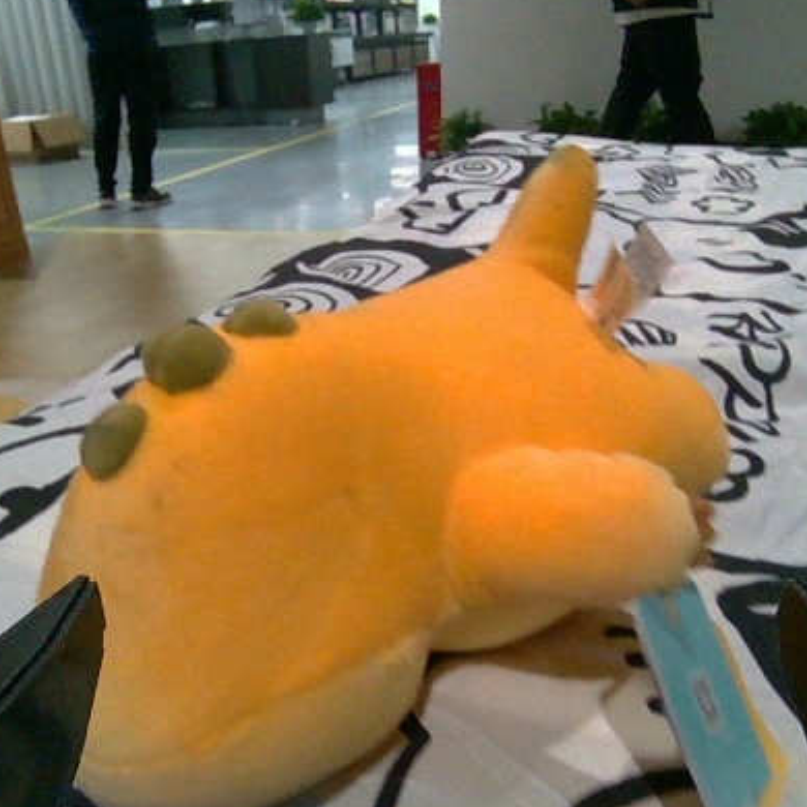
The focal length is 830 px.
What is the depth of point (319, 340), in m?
0.198
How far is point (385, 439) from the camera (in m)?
0.190
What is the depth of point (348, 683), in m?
0.185
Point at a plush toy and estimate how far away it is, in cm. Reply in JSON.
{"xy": [336, 497], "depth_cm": 18.3}
